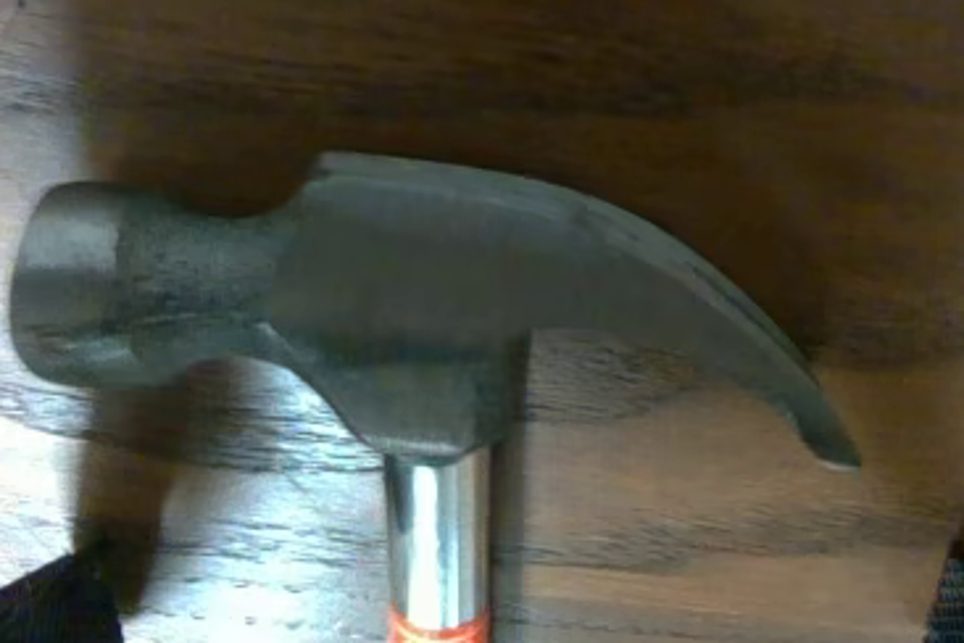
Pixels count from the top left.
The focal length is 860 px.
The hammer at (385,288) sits 2 in from the gripper's fingertips.
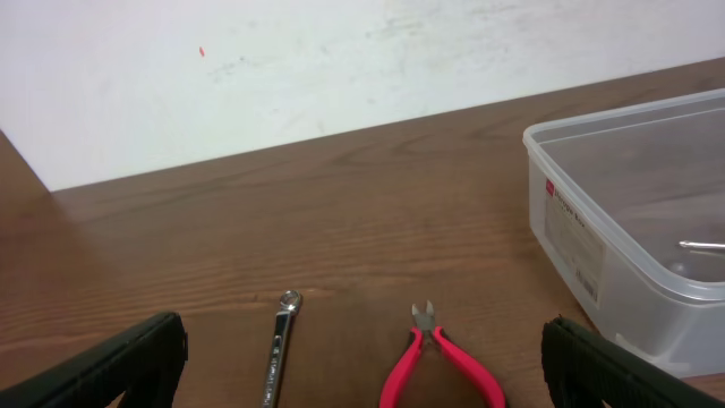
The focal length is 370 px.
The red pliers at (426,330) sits 8 in from the gripper's fingertips.
